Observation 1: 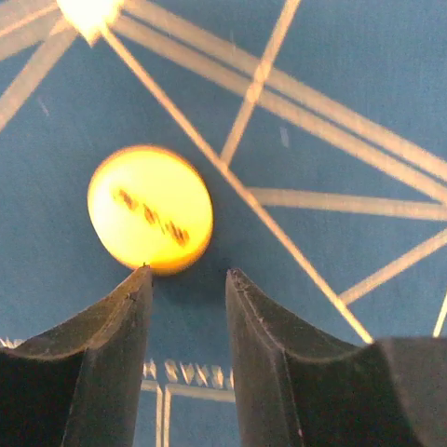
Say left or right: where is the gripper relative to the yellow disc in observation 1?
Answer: right
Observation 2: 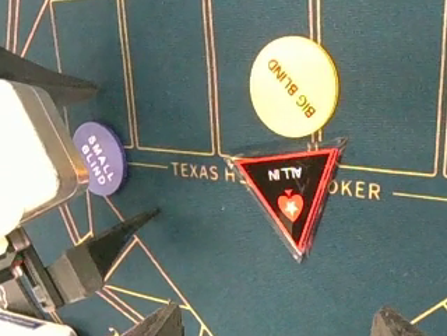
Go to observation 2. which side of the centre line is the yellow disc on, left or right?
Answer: right
